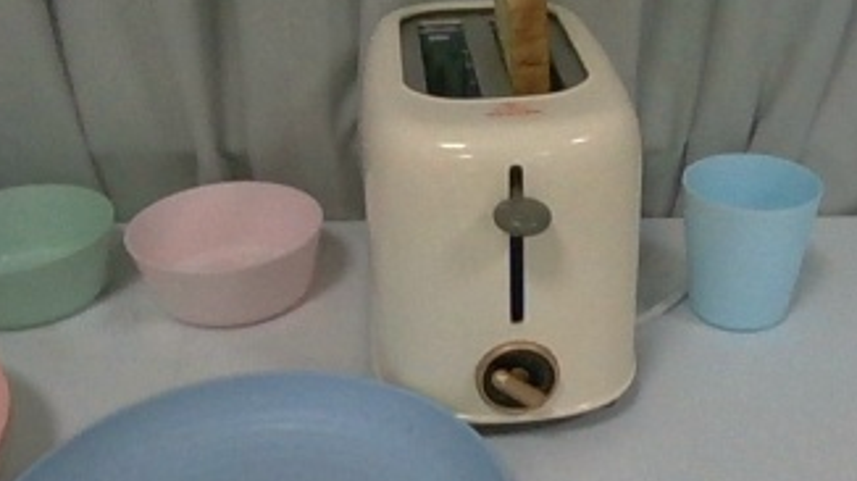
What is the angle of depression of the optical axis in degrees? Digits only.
29
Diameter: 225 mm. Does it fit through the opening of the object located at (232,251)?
no
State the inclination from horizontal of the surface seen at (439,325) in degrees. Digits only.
87
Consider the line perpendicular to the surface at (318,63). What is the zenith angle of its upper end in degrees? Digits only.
84
